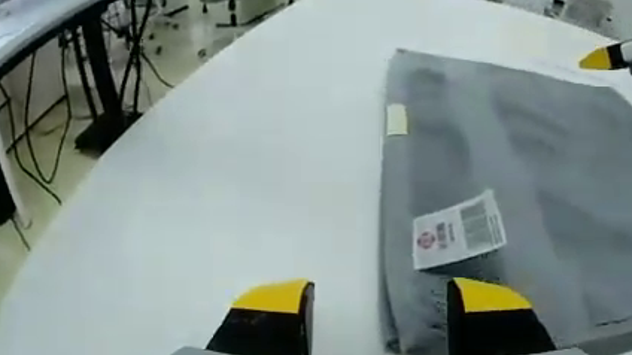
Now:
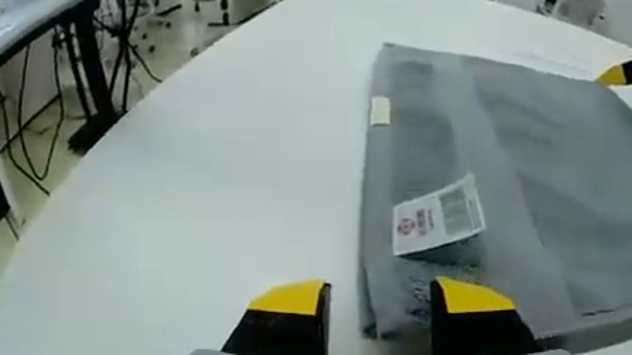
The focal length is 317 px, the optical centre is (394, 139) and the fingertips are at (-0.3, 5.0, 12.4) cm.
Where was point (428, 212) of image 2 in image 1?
[449, 226]
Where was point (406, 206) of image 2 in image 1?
[426, 219]
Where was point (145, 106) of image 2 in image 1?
[158, 112]
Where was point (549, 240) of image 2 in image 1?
[566, 251]
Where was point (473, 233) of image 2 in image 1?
[493, 248]
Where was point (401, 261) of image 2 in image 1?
[422, 276]
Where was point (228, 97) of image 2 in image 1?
[242, 104]
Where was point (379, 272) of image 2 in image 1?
[400, 286]
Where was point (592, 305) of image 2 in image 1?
[606, 315]
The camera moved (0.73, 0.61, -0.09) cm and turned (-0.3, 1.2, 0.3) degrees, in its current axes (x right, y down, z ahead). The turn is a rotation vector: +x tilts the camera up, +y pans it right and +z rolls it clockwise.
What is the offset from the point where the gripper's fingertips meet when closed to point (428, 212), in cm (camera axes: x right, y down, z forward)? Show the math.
Match in image 1: (449, 226)
Lens distortion: small
With the camera's turn undone = (449, 226) rotated by (0.3, -1.2, -0.3) degrees = (443, 224)
Parallax in x = 443 - 428 = 15 px
Pixels from centre = 443 - 394 = 49 px
Depth = (focal length * move right - pixels from centre * move ahead) / parallax = (317 * 0.73 - 49 * (-0.09)) / 15 = (231.41 - (-4.41)) / 15 = 235.82 / 15 = 15.7 cm
Right of the camera = (x - centre x) * depth / focal length = (428 - 394) * 15.7 / 317 = 1.7 cm
Down from the camera = (y - centre y) * depth / focal length = (212 - 139) * 15.7 / 317 = 3.6 cm
Offset = (right, down, depth) - fingertips = (1.7, 3.6, 15.7) - (-0.3, 5.0, 12.4) = (2.0, -1.4, 3.3) cm
Between the fingers? no
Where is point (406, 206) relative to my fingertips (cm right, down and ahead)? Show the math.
Match in image 1: (426, 219)
Lens distortion: small
With the camera's turn undone = (426, 219) rotated by (0.3, -1.2, -0.3) degrees = (420, 217)
Parallax in x = 420 - 406 = 14 px
Pixels from centre = 420 - 394 = 26 px
Depth = (focal length * move right - pixels from centre * move ahead) / parallax = (317 * 0.73 - 26 * (-0.09)) / 14 = (231.41 - (-2.34)) / 14 = 233.75 / 14 = 16.7 cm
Right of the camera = (x - centre x) * depth / focal length = (406 - 394) * 16.7 / 317 = 0.6 cm
Down from the camera = (y - centre y) * depth / focal length = (206 - 139) * 16.7 / 317 = 3.5 cm
Offset = (right, down, depth) - fingertips = (0.6, 3.5, 16.7) - (-0.3, 5.0, 12.4) = (0.9, -1.5, 4.3) cm
Between the fingers? no
